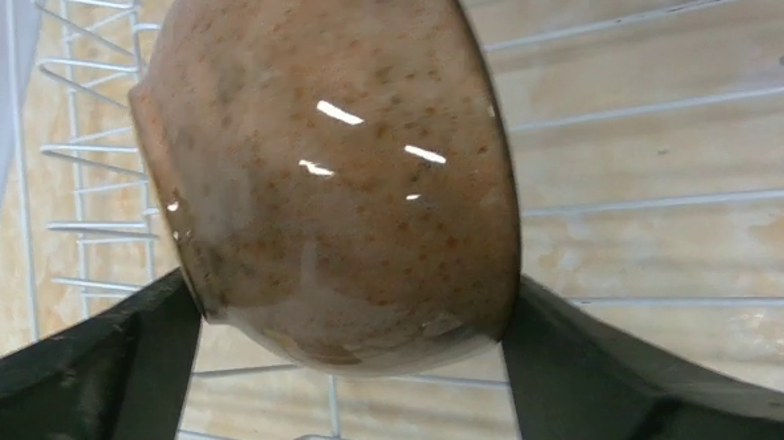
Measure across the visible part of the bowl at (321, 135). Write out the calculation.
Physical size ≈ 7.0 cm
Edge pixels: (160, 204), (493, 93)
Size in the image = √((493 - 160)² + (204 - 93)²) = 351 px
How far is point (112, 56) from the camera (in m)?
0.347
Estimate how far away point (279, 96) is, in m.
0.105
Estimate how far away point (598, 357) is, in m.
0.089
